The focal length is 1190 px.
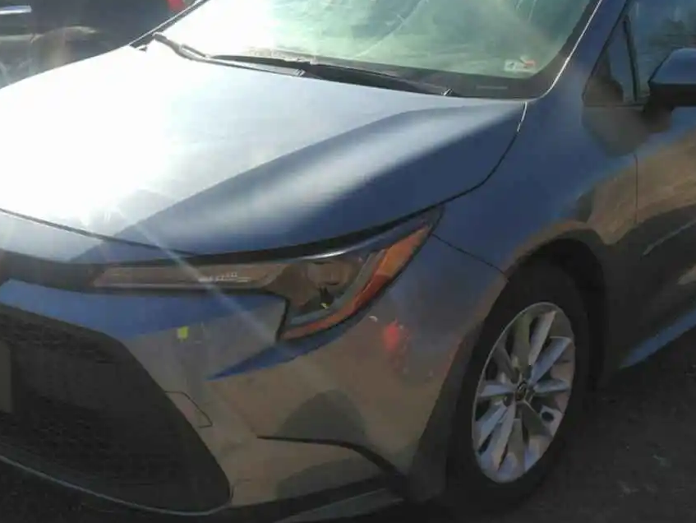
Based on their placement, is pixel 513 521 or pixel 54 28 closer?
pixel 513 521

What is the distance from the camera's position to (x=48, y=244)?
8.84 feet

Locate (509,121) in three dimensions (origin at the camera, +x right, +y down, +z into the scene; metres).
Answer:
(0.44, -0.38, 3.19)

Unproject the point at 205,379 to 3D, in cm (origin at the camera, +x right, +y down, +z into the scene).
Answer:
(-31, 25, 256)

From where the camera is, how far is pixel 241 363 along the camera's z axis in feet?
8.44

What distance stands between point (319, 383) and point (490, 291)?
528 mm

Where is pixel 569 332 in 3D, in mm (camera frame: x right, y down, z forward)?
(622, 199, 3330)

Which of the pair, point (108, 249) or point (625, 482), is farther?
point (625, 482)

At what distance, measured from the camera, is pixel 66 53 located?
6.41 metres

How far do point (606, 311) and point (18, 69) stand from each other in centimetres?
389

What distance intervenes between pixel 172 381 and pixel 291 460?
33 centimetres

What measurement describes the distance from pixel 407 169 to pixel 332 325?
475 millimetres

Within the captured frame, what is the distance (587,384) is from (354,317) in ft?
3.69

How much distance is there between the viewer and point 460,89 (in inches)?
133

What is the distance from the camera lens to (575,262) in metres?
3.32

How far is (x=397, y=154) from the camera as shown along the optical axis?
9.69ft

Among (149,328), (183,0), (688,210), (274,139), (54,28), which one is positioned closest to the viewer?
(149,328)

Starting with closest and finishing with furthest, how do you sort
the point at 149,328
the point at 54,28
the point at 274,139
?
1. the point at 149,328
2. the point at 274,139
3. the point at 54,28

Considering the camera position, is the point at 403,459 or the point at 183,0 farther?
the point at 183,0

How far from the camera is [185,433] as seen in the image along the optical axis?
102 inches

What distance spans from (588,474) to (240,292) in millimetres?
1440

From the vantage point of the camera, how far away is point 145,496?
2.67 metres

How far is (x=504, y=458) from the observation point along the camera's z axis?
3205 mm
